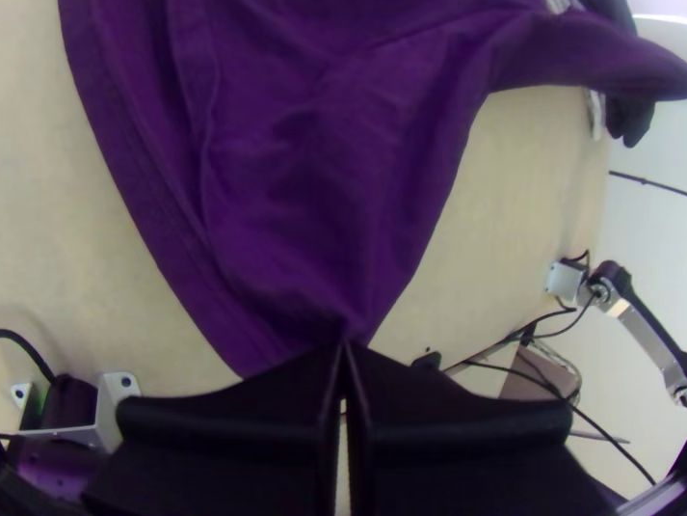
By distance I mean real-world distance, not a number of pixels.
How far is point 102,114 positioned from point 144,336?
0.145 meters

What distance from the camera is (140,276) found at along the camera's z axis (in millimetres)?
183

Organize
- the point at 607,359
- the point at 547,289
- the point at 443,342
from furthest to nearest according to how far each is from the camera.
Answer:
1. the point at 607,359
2. the point at 547,289
3. the point at 443,342

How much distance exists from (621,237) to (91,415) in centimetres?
213.1

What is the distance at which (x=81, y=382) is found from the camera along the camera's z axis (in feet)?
0.556

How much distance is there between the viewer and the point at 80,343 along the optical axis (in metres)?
0.168

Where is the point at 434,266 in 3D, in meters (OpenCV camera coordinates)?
(0.090, 0.008, 0.323)

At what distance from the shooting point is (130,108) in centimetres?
13.4

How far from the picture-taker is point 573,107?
413mm

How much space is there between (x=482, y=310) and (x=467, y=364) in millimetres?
85

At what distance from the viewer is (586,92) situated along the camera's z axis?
42.0cm

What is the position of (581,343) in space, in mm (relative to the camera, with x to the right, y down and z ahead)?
(1210, 429, 1332)

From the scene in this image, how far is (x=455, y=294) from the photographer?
0.357m

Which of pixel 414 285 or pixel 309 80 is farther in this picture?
pixel 414 285

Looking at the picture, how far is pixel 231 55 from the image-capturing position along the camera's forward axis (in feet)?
0.509

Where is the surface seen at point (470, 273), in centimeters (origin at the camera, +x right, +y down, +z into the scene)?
(14.6, 1.7, 36.1)

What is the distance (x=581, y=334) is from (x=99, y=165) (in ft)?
6.045

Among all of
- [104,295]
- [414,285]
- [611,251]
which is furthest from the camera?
[611,251]

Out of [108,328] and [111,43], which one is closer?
[111,43]

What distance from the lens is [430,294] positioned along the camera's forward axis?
333 mm

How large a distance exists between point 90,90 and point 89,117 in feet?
0.052

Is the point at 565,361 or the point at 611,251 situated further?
the point at 611,251

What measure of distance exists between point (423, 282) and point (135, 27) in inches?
12.46
